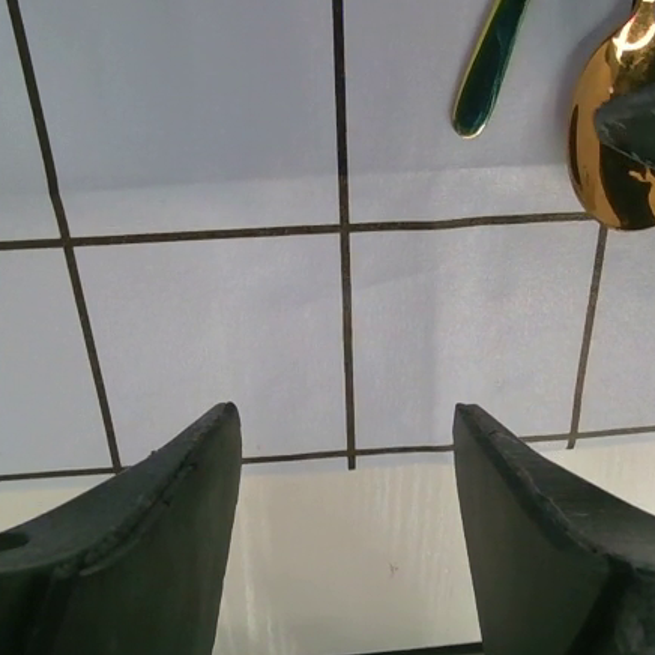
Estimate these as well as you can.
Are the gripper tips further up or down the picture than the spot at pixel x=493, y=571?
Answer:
Up.
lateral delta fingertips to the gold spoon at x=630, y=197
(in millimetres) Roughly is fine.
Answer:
82 millimeters to the right.
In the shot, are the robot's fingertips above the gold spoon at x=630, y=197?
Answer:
No.
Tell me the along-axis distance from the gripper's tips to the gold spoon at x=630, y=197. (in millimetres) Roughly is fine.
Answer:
69 millimeters.
